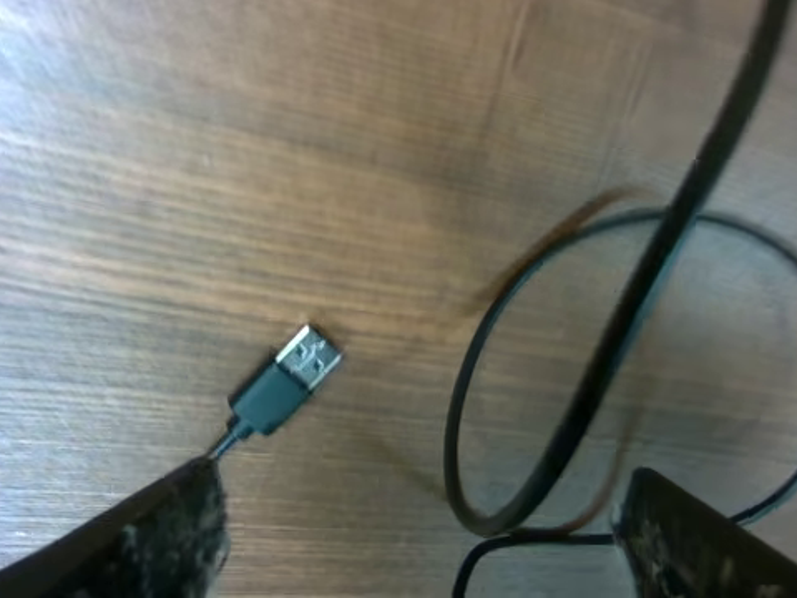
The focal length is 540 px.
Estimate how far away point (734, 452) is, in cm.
19.4
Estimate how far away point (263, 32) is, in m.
0.122
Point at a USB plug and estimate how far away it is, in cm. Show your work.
Pixel: (276, 389)
Endpoints: (249, 378), (287, 417)
Size in pixels = sqrt((287 - 249)**2 + (417 - 378)**2) = 54 px
Physical size ~ 1.5 cm
Distance = focal length * physical size / size in pixels = 540 * 1.5 / 54 = 15.0 cm
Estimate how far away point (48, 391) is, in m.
0.134
